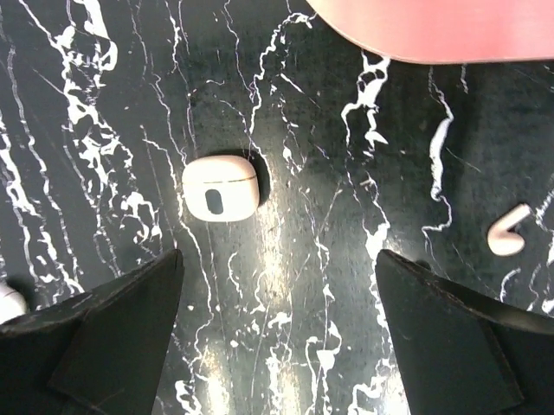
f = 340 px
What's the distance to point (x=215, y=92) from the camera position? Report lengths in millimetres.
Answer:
228 millimetres
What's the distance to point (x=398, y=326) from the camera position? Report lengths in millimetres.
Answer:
119 millimetres
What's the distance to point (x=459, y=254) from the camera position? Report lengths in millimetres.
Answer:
216 millimetres
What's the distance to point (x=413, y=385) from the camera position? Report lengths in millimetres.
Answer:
107 millimetres
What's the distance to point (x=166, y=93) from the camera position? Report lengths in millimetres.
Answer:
239 millimetres
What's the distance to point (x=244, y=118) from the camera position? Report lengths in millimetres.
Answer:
228 millimetres
